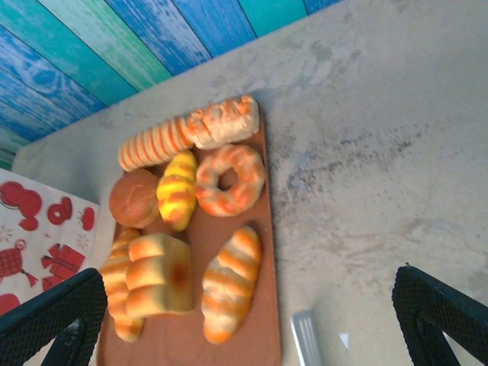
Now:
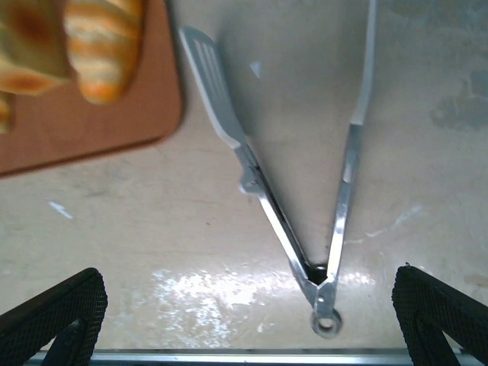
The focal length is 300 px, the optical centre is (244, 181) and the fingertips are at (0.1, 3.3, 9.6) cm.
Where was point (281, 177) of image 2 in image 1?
out of view
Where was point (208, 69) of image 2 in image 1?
[307, 340]
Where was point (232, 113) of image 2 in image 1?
out of view
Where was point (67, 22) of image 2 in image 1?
[205, 281]
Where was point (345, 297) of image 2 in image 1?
out of view
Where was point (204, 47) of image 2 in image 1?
[305, 323]
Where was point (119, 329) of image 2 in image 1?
out of view
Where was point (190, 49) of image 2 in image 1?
[295, 329]
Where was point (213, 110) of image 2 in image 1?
out of view
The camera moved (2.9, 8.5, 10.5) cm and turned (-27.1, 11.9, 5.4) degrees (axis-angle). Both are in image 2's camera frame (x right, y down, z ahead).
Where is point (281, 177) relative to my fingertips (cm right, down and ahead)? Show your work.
Same point in image 1: out of view, so can't triangulate
Estimated depth: about 24.0 cm
Right of the camera = (x - centre x) * depth / focal length = (281 - 244) * 24.0 / 300 = 3.0 cm
Down from the camera = (y - centre y) * depth / focal length = (177 - 181) * 24.0 / 300 = -0.3 cm
Offset = (right, down, depth) - fingertips = (3.0, -0.3, 24.0) - (0.1, 3.3, 9.6) = (2.9, -3.6, 14.4) cm
Between the fingers? no
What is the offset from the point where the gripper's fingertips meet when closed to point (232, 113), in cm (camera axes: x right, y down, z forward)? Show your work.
Same point in image 1: out of view, so can't triangulate
Estimated depth: about 23.5 cm
Right of the camera = (x - centre x) * depth / focal length = (232 - 244) * 23.5 / 300 = -0.9 cm
Down from the camera = (y - centre y) * depth / focal length = (113 - 181) * 23.5 / 300 = -5.3 cm
Offset = (right, down, depth) - fingertips = (-0.9, -5.3, 23.5) - (0.1, 3.3, 9.6) = (-1.0, -8.6, 13.9) cm
Between the fingers? no
